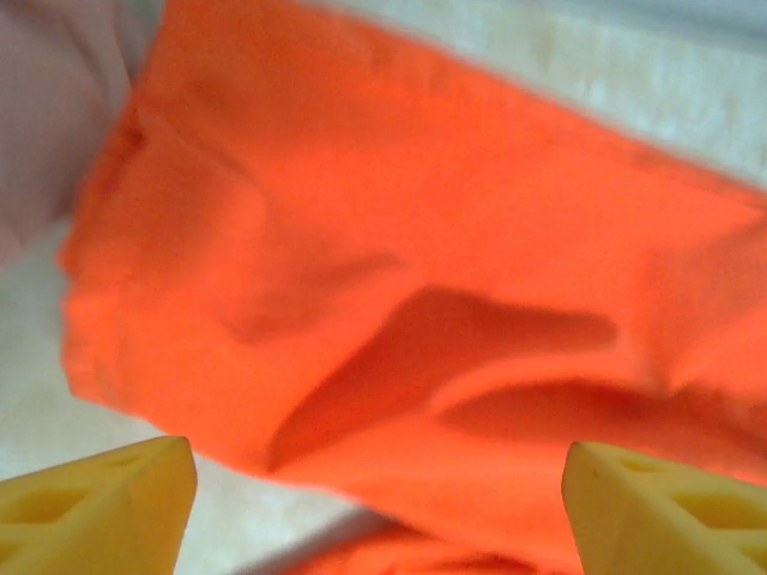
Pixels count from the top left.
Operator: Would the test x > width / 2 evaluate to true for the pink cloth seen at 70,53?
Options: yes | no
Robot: no
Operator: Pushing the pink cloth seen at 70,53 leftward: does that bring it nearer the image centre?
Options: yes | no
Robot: no
